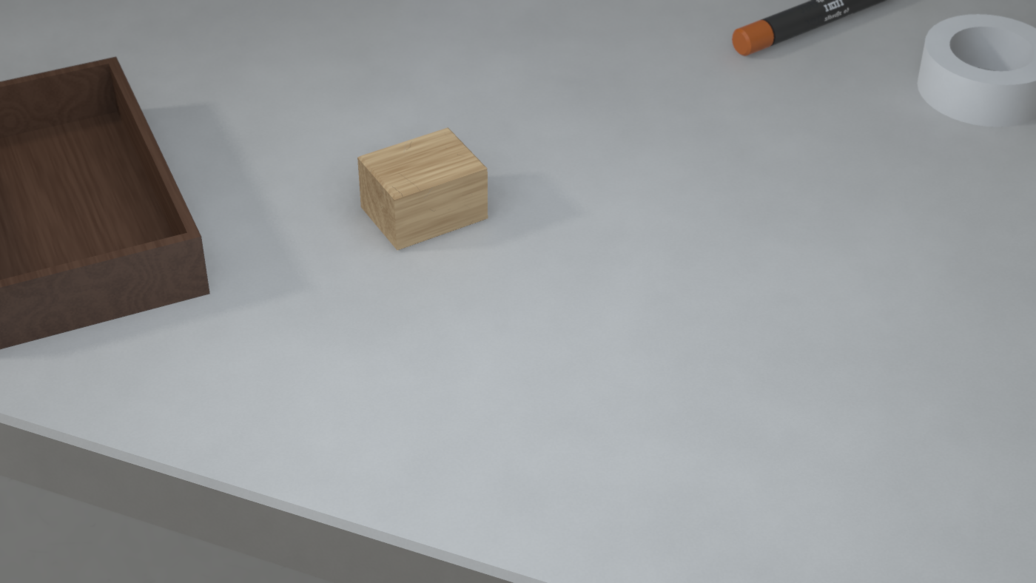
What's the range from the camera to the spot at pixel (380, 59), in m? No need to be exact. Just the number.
0.68
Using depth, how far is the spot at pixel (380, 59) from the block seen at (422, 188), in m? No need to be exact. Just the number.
0.12
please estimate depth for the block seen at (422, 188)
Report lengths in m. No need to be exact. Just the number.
0.57
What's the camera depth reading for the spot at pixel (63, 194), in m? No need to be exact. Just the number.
0.60
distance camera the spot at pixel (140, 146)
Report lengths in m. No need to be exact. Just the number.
0.60
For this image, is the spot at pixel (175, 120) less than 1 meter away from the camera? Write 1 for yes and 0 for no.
1
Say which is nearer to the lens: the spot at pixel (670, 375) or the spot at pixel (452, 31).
spot at pixel (670, 375)
